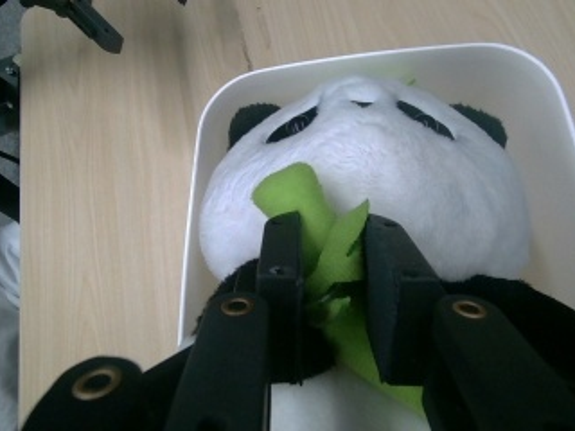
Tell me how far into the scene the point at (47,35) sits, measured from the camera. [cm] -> 46.3 centimeters
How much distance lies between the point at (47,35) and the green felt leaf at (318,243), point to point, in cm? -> 51.6 centimeters
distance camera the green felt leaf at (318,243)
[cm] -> 10.3 centimeters
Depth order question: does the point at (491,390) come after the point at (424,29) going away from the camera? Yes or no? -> no
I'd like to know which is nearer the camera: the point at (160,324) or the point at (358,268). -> the point at (358,268)
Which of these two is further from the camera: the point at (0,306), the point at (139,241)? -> the point at (0,306)
